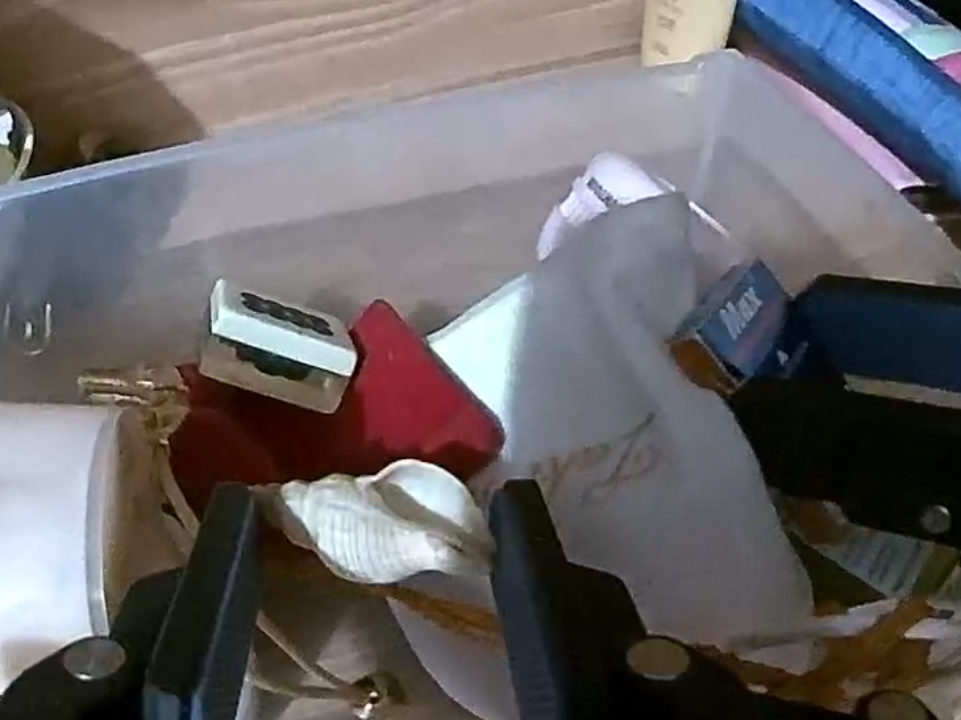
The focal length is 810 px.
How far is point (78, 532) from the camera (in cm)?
9.6
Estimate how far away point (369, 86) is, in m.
0.320
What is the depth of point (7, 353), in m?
0.211
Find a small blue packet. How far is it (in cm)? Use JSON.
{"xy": [844, 30], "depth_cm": 26.3}
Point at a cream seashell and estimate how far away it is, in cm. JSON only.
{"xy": [377, 529], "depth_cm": 11.5}
